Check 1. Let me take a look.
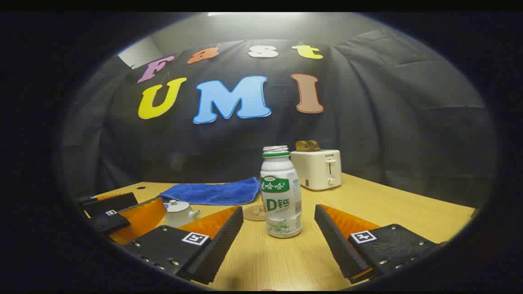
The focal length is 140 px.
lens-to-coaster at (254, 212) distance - 11.2 inches
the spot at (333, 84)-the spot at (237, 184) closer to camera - The spot at (237, 184)
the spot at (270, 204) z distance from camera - 7.5 inches
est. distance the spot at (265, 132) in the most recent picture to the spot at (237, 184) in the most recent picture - 11.1 inches
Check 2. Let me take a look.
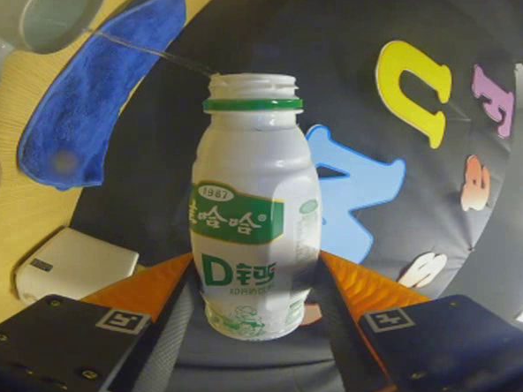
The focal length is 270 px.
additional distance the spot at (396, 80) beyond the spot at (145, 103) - 4.1 inches
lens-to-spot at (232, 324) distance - 5.2 inches
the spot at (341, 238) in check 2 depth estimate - 24.0 inches
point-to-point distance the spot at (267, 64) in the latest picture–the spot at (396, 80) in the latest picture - 13.2 inches
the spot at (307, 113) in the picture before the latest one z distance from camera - 24.1 inches
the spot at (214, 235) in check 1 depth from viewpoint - 3.0 inches
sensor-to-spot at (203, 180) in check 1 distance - 23.7 inches
